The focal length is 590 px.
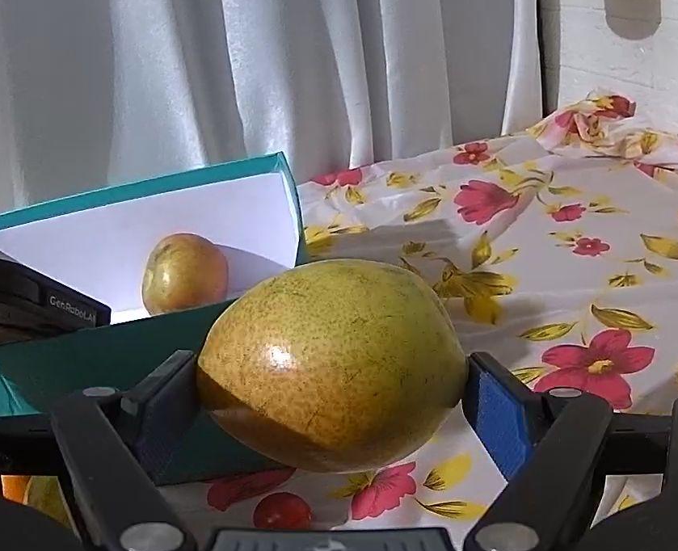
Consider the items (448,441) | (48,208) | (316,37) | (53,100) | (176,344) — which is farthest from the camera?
(316,37)

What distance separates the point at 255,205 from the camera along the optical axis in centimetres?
45.6

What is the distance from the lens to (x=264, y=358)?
0.388 ft

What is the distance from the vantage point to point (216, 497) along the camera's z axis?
30.4cm

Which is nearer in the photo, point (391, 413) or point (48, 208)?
point (391, 413)

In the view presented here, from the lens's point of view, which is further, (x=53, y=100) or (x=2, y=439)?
(x=53, y=100)

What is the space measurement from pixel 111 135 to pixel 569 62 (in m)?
0.531

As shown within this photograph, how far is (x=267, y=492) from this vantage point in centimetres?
30.4

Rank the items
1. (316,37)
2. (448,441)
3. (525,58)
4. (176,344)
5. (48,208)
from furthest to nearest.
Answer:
(525,58)
(316,37)
(48,208)
(448,441)
(176,344)

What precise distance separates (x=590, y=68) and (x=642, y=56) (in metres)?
0.087

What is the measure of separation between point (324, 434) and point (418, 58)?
0.579m

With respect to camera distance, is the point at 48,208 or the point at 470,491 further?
the point at 48,208

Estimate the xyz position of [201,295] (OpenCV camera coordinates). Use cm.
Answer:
(-9.7, 1.5, 42.0)

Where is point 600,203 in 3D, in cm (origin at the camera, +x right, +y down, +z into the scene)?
(24.2, -6.3, 51.9)

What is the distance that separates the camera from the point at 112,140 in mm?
571

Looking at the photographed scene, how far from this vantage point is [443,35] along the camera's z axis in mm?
625

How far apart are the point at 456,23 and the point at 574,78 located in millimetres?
162

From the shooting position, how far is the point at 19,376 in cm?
26.5

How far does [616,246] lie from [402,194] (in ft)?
0.732

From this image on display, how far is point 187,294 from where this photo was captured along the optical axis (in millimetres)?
417

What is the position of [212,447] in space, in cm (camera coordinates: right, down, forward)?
(-6.5, 9.0, 30.1)

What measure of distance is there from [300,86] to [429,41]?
0.155m

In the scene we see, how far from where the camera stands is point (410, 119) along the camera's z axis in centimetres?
65.7
